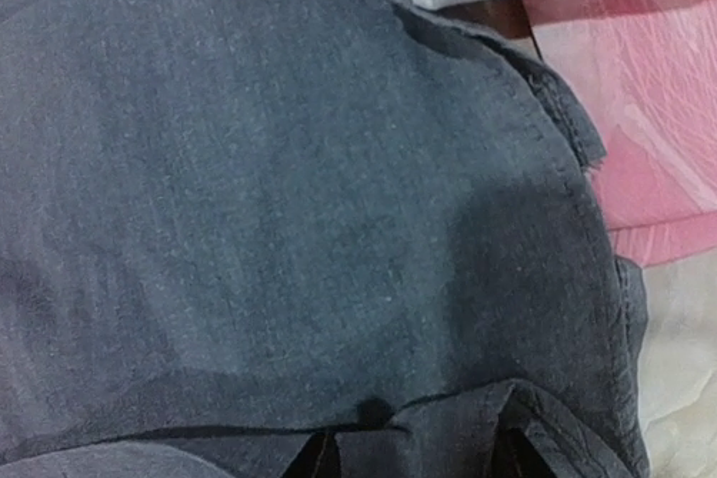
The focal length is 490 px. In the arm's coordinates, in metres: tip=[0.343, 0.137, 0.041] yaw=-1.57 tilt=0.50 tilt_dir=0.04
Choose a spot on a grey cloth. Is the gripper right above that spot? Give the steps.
Grey cloth: at (270, 203)
Spot straight below the gripper: (417, 423)
Offset right in the image ≈ -0.037 m
Offset up in the image ≈ 0.055 m
Image right, in the arm's axes = (cos(yaw), sin(yaw)) = (cos(-1.57), sin(-1.57)) = (0.001, -1.000)
Image up, in the arm's axes = (-sin(yaw), cos(yaw)) = (1.000, 0.001)
Move = offset right × image right + offset up × image up = -0.037 × (0.001, -1.000) + 0.055 × (1.000, 0.001) = (0.055, 0.037) m
Target = tip + move = (0.343, 0.137) + (0.055, 0.037) = (0.398, 0.174) m
Length of the move = √(0.055² + 0.037²) = 0.066 m
Lined up (within 0.02 m)? 0.066 ≥ 0.02, so no
